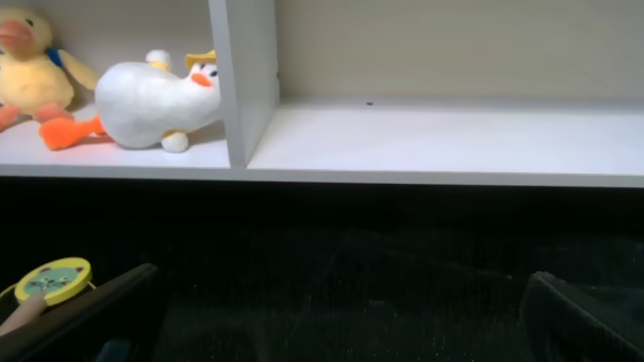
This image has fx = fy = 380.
the yellow duck plush at [36, 92] sideways correction: Left by 318 mm
the white goose plush at [158, 105] sideways correction: Left by 163 mm
